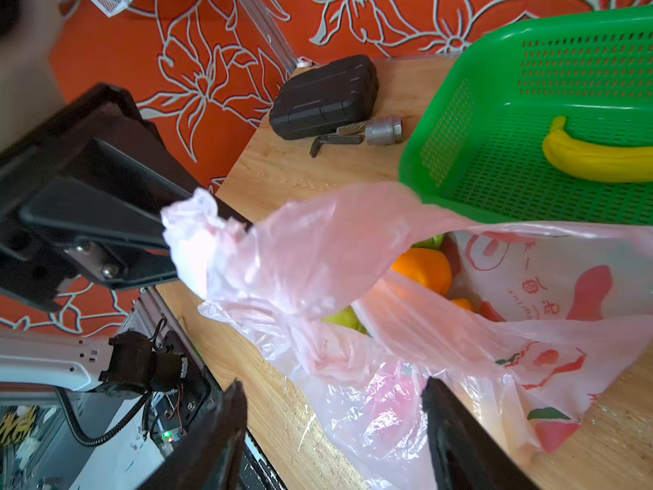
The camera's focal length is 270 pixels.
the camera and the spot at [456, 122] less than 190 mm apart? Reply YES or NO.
NO
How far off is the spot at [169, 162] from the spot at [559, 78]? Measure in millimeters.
Close to 472 mm.
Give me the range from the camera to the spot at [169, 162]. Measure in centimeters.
Approximately 13.9 cm.
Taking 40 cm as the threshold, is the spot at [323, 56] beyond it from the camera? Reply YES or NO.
YES
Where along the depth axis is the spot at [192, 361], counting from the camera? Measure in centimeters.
It's about 56.1 cm away.
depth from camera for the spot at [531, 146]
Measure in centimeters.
Approximately 36.7 cm.
